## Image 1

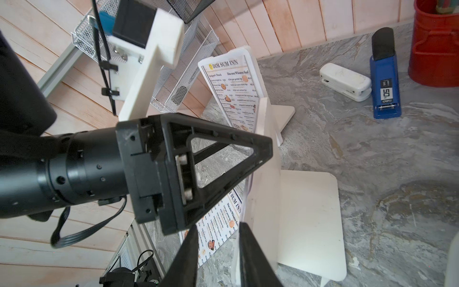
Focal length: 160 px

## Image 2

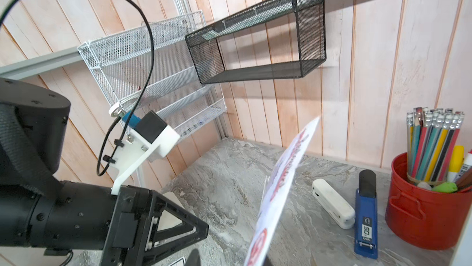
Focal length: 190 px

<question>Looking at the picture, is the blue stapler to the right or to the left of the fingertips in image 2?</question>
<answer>right</answer>
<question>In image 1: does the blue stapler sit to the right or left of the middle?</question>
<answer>right</answer>
